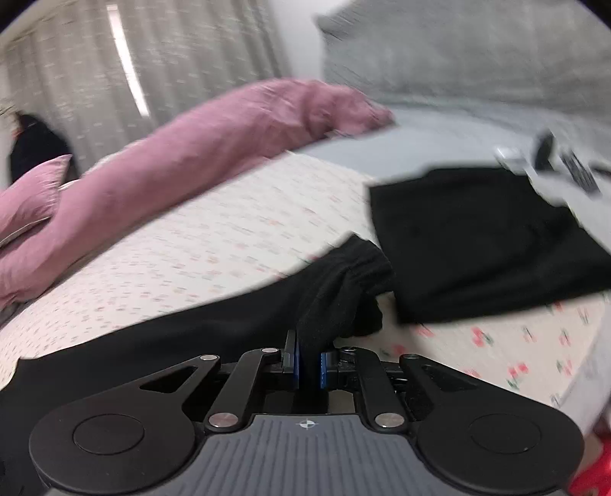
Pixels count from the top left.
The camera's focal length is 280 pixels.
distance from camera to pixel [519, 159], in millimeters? 371 millimeters
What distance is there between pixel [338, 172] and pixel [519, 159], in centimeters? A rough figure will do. 35 centimeters
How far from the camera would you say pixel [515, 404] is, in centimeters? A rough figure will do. 5 centimeters
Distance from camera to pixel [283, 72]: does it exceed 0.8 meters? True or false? true
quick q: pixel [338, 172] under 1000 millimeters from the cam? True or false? true
